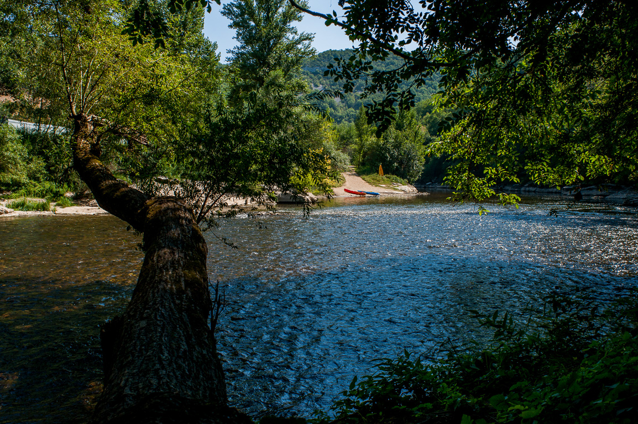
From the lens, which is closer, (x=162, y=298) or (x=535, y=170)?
(x=162, y=298)

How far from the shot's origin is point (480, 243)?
14758mm

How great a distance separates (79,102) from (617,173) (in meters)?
14.6

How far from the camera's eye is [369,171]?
68.1m

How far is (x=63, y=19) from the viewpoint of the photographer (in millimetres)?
10727

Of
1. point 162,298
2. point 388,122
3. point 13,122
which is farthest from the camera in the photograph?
point 13,122

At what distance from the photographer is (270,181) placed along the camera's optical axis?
8.59 meters

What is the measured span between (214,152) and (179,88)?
168 inches

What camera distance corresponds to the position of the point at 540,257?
12039 mm

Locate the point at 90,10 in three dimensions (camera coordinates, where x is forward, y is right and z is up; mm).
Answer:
(10836, -6740, 5941)

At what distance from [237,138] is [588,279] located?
369 inches

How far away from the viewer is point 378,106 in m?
5.30

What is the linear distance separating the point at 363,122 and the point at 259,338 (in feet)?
233

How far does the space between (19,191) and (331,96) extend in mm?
24938

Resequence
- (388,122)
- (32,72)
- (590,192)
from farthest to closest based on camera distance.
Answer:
1. (590,192)
2. (32,72)
3. (388,122)

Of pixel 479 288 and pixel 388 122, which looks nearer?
pixel 388 122

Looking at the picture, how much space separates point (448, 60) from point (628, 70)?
3.56 meters

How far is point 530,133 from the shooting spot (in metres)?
7.67

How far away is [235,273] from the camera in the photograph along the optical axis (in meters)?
10.3

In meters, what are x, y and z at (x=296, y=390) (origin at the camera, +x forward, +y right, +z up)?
(4.75, -0.30, -2.31)

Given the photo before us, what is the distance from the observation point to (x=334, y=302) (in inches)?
318

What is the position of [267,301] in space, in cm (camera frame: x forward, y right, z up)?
(813, -113, -198)

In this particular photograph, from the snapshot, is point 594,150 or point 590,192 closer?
point 594,150
